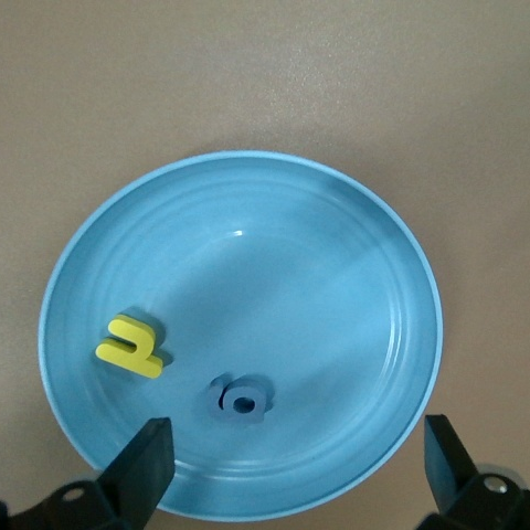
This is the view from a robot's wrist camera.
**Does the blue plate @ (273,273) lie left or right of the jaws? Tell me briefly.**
Left, as far as I can tell.

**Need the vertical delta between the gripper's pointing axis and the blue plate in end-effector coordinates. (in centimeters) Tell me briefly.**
Moving 4.9cm up aligns it.

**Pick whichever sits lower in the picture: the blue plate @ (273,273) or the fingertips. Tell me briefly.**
The fingertips are lower in the picture.

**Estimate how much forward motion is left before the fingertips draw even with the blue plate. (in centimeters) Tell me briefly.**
Estimated 7.0cm.

